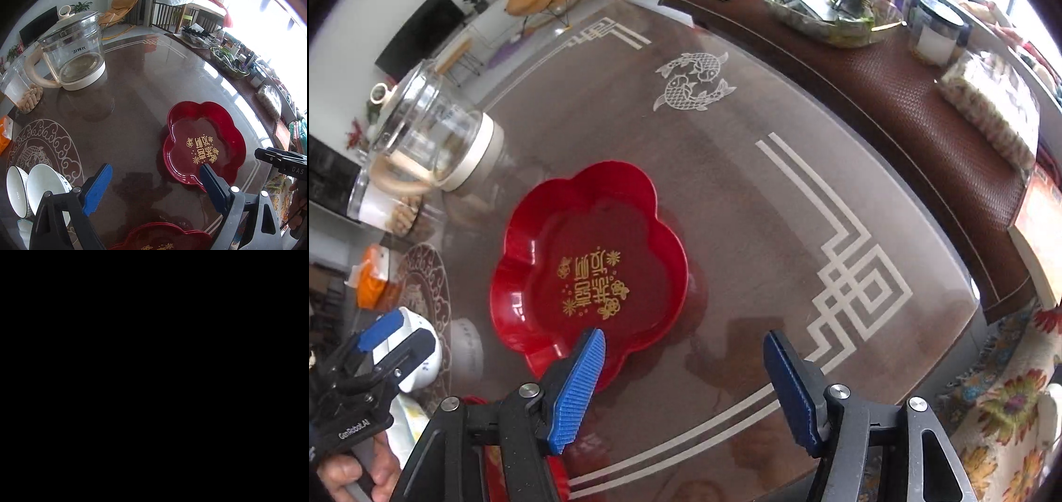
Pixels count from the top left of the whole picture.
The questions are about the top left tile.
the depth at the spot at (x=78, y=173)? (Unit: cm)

About 17.4 cm.

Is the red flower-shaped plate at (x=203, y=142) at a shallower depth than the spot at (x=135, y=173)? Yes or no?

no

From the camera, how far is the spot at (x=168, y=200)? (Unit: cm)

Roughly 18.0 cm from the viewpoint.

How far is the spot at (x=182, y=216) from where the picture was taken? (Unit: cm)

Roughly 16.9 cm.

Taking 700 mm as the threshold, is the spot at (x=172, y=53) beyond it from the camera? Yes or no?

no

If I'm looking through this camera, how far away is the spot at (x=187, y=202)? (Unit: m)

0.180 m.

